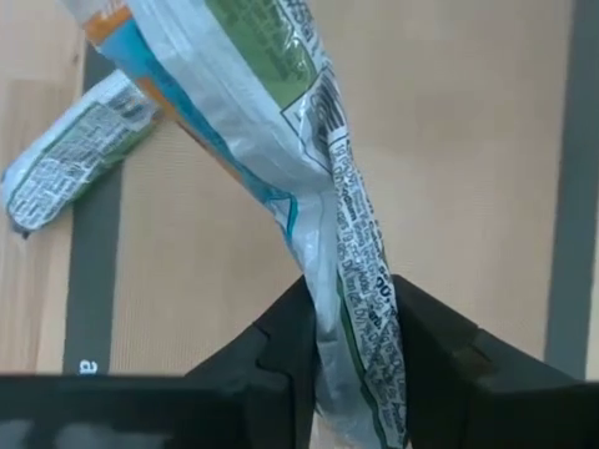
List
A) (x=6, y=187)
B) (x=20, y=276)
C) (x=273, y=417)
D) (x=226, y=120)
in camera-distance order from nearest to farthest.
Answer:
(x=273, y=417) < (x=226, y=120) < (x=6, y=187) < (x=20, y=276)

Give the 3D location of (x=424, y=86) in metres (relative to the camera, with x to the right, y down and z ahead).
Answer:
(0.070, -0.077, 0.222)

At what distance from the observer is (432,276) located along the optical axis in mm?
225

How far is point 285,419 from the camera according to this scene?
6.1 cm

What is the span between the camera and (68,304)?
221mm

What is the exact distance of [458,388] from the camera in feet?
0.206

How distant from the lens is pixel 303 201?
0.274 ft

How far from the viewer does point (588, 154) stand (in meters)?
0.226

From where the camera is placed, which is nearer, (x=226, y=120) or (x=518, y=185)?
(x=226, y=120)

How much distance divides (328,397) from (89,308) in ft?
0.592

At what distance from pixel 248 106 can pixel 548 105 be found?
220 millimetres

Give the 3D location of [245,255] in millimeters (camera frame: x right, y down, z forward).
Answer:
(-29, 17, 222)

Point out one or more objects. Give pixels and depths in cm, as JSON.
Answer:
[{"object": "wrapper", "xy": [355, 293], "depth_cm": 8.0}]

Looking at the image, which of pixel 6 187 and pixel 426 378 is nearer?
pixel 426 378

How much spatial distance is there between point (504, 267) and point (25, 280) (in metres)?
0.265

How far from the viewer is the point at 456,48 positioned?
22.2cm

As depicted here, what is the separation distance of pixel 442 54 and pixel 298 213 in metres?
0.185

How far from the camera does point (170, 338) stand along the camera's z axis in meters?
0.223
